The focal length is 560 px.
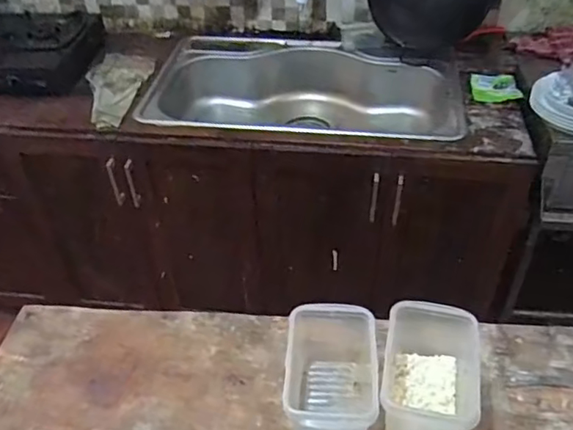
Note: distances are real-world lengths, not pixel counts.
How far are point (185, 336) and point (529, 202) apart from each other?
94.4cm

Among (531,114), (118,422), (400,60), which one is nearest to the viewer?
(118,422)

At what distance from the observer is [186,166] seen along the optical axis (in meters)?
1.438

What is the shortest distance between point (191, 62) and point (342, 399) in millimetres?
1242

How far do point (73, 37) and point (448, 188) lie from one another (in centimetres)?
115.7

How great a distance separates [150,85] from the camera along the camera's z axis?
5.033 ft

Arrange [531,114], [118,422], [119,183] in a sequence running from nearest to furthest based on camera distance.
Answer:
[118,422] < [531,114] < [119,183]

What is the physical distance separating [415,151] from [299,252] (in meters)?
0.441

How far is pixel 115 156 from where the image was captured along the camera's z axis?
55.98 inches

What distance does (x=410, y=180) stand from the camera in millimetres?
1343

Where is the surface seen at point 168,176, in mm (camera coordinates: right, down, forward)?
(-313, -102, 1473)

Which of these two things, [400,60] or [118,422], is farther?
[400,60]

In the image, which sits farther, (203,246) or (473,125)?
(203,246)

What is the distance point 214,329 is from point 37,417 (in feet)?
0.815

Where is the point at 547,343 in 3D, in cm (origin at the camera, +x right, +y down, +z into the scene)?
(35.7, 17.5, 75.9)

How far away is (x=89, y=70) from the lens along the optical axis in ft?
5.256

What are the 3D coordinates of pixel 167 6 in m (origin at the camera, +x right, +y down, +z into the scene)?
(-0.374, -0.654, 1.749)

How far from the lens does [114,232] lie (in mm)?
1641

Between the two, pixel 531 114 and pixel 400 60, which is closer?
pixel 531 114

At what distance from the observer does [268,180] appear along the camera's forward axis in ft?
4.714

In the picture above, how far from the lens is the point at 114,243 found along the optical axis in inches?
65.77

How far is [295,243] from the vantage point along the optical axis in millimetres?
1538

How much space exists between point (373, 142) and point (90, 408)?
0.904 m
